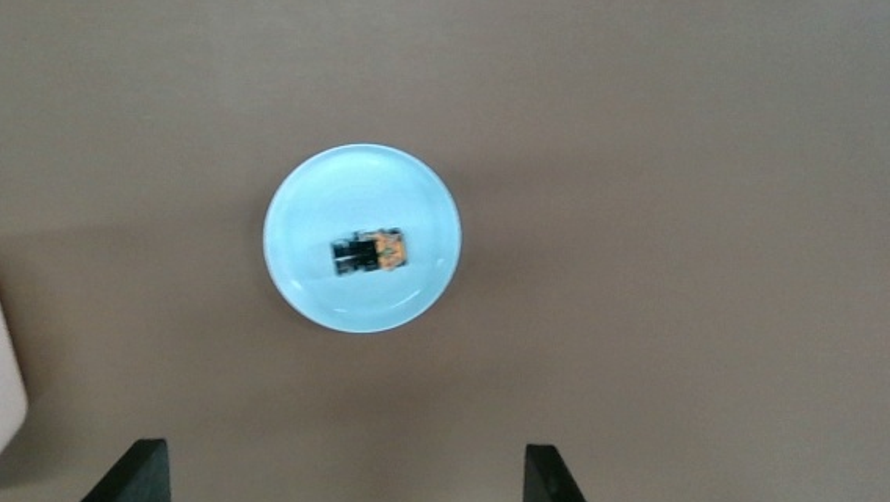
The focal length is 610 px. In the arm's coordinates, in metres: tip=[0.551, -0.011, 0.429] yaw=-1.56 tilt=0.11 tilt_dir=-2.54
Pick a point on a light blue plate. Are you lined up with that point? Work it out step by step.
Light blue plate: pixel (359, 187)
Where the gripper would land: (348, 208)
Offset right in the picture: about 0.011 m
Offset up in the picture: about 0.020 m
Picture right, in the arm's axes = (cos(yaw), sin(yaw)) = (cos(-1.56), sin(-1.56)) = (0.011, -1.000)
Picture up, in the arm's axes = (-sin(yaw), cos(yaw)) = (1.000, 0.011)
Move = offset right * picture right + offset up * picture up = 0.011 * (0.011, -1.000) + 0.020 * (1.000, 0.011) = (0.020, -0.011) m
Target = tip + move = (0.551, -0.011) + (0.020, -0.011) = (0.571, -0.022) m
Length of the move = sqrt(0.020^2 + (-0.011)^2) = 0.023 m
Lined up (within 0.02 m)? 0.023 >= 0.02, so no
